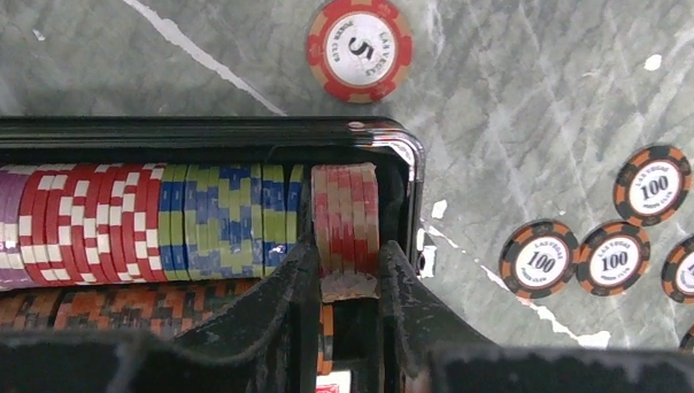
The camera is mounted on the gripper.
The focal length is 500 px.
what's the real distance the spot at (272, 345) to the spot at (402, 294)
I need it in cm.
3.3 cm.
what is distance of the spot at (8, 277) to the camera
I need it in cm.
15.3 cm.
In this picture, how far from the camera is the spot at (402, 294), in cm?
9.8 cm.
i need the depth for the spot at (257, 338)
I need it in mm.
76 mm.
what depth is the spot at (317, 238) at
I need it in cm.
13.3 cm.
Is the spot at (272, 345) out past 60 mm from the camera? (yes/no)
Yes.
